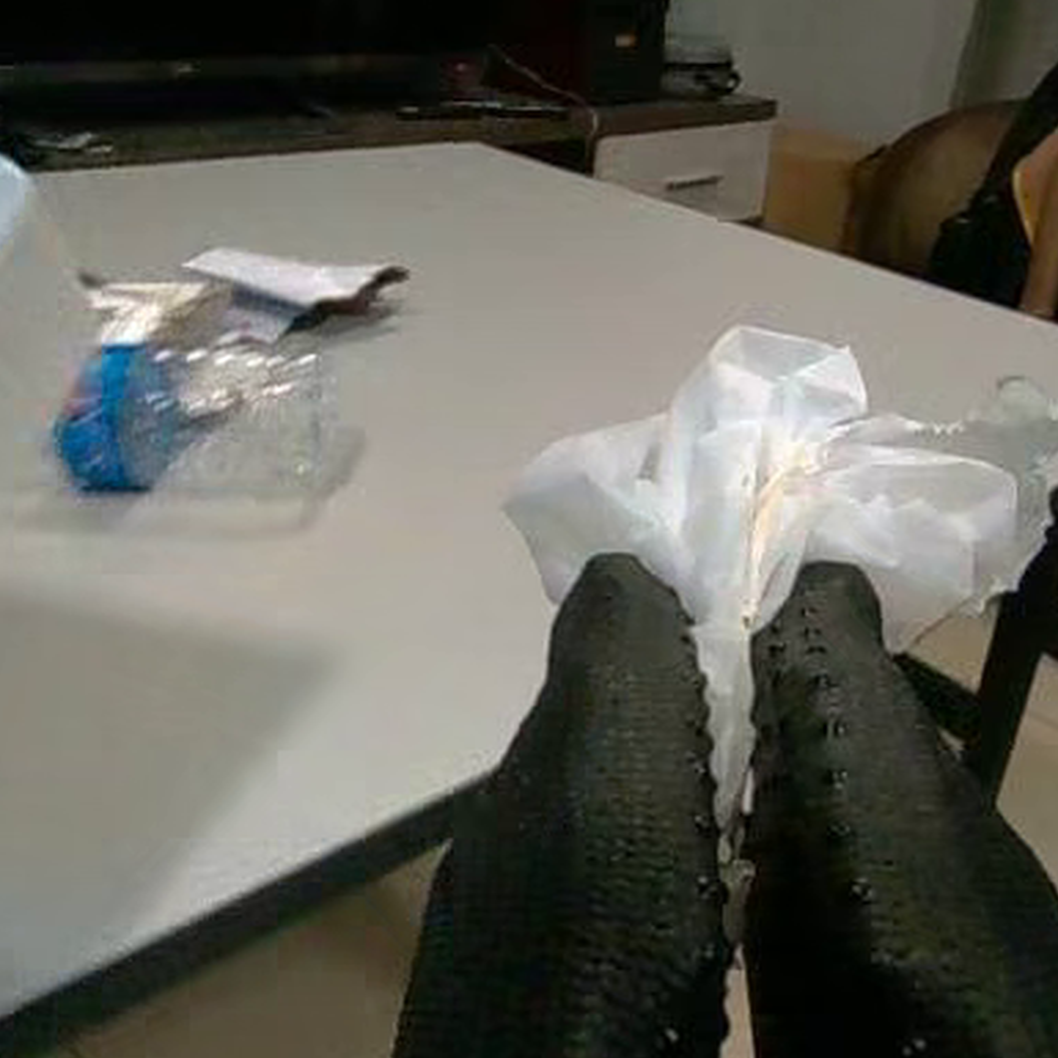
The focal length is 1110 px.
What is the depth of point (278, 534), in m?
0.38
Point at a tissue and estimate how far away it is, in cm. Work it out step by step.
Position in the image: (781, 460)
Edge pixels: (701, 361), (913, 641)
Size in the image = √((913 − 701)² + (641 − 361)²) = 351 px
Actual size ≈ 3.2 cm
Distance = focal length × actual size ÷ size in the image = 1110 × 3.2 ÷ 351 = 10.1 cm
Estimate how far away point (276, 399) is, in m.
0.39
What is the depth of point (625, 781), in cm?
6.4
